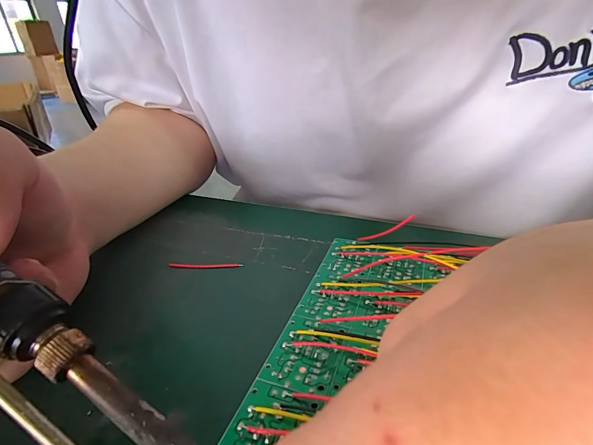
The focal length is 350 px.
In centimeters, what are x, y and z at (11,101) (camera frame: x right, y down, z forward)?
(-34.9, -14.8, 42.6)

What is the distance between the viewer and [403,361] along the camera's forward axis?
0.171 ft

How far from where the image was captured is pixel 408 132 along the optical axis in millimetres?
227

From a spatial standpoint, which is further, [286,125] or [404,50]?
[286,125]

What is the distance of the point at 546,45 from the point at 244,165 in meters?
0.23

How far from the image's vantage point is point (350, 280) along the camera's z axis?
0.573 feet

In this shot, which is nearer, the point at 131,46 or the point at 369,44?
the point at 369,44

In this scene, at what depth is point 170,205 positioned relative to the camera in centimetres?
28.3

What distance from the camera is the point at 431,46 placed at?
0.645 feet

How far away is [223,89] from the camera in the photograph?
10.64 inches

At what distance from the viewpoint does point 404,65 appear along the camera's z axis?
20.3 centimetres

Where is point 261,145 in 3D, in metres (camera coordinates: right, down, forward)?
(-0.029, -0.064, 0.290)

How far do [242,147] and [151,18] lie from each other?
120 mm

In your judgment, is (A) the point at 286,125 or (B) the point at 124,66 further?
(B) the point at 124,66

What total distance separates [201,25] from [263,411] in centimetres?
24.4

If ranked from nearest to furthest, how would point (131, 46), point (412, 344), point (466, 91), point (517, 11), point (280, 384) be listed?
point (412, 344) < point (280, 384) < point (517, 11) < point (466, 91) < point (131, 46)

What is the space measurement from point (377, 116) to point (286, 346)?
6.21 inches

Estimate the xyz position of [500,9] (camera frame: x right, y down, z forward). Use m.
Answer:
(0.105, -0.110, 0.179)

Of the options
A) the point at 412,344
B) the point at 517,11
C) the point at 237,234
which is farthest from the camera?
the point at 237,234

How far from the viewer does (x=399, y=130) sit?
0.23m

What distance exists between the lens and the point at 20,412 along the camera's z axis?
0.08 m

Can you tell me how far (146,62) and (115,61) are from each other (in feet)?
0.09

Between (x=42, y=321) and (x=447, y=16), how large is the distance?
0.23 m
